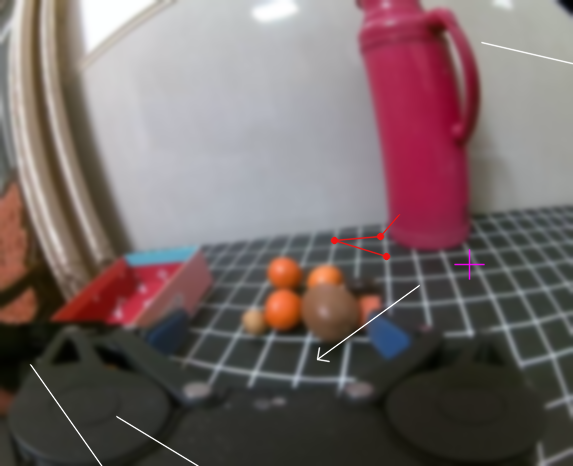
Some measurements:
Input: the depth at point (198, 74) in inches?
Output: about 17.6 inches
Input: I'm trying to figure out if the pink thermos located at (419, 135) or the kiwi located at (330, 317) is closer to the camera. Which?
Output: the kiwi
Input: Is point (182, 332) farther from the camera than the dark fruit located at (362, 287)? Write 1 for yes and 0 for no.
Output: 0
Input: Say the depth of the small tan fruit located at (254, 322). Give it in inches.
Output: about 10.3 inches
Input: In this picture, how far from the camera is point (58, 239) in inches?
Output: about 20.7 inches
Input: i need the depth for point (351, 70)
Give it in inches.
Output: about 15.1 inches
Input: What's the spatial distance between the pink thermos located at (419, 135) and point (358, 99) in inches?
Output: about 6.3 inches
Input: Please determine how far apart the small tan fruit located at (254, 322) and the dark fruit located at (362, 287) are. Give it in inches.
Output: about 4.4 inches
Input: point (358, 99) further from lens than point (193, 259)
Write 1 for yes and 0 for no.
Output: 1
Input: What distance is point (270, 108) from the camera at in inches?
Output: about 17.6 inches
